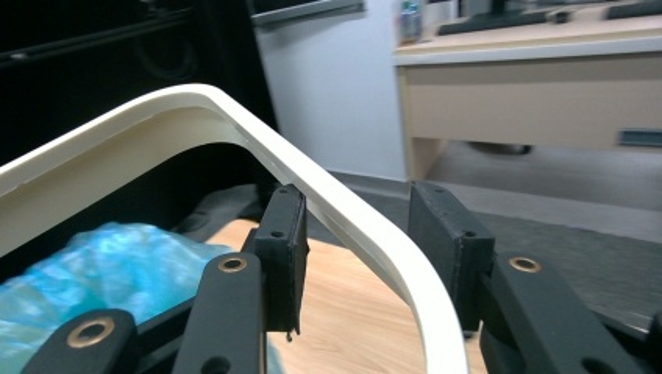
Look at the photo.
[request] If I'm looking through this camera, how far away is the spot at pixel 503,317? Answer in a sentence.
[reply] That's 0.06 m.
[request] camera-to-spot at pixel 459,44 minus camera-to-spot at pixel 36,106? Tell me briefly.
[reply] Around 0.19 m deeper.
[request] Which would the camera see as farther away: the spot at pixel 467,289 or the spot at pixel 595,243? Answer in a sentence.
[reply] The spot at pixel 595,243 is further.
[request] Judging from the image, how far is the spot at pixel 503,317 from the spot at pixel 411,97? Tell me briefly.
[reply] Just about 1.56 m.
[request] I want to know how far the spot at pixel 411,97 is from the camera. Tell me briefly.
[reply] Approximately 1.53 m.
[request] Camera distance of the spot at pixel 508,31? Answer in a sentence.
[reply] The depth is 1.32 m.
